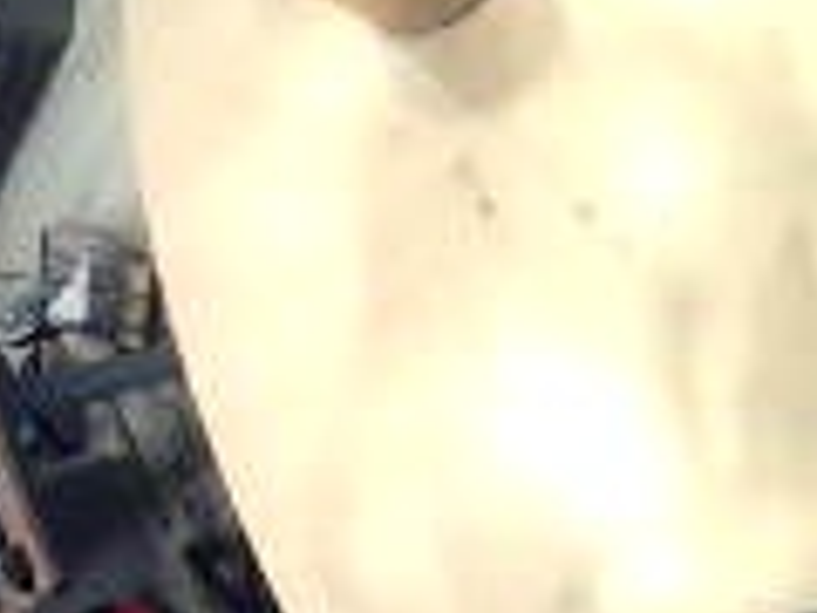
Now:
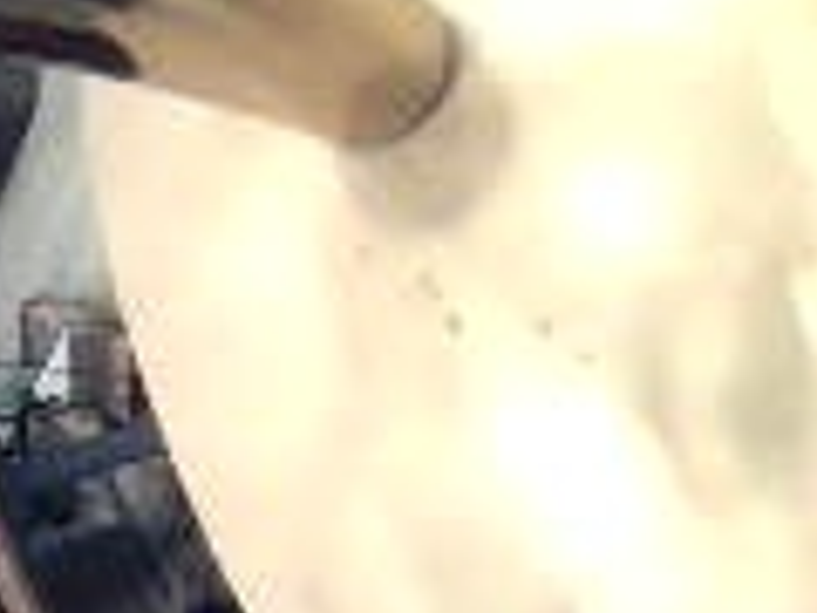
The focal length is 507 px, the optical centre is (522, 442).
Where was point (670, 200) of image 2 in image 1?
[720, 101]
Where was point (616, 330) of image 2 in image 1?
[656, 225]
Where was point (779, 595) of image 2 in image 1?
[804, 521]
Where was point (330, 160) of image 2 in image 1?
[374, 47]
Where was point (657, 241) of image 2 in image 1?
[704, 139]
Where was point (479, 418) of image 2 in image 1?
[507, 311]
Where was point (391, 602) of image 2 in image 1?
[396, 509]
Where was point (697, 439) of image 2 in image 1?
[733, 343]
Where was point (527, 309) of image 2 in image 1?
[567, 200]
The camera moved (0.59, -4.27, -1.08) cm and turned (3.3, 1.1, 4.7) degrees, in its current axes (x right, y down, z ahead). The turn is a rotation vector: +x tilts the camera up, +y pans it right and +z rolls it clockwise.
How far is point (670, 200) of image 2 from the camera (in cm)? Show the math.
Same point in image 1: (720, 101)
Lens distortion: too large to triangulate
Depth by eye: about 23.5 cm
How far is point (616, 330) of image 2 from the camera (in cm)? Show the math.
Same point in image 1: (656, 225)
Lens distortion: too large to triangulate
Depth by eye: about 26.0 cm
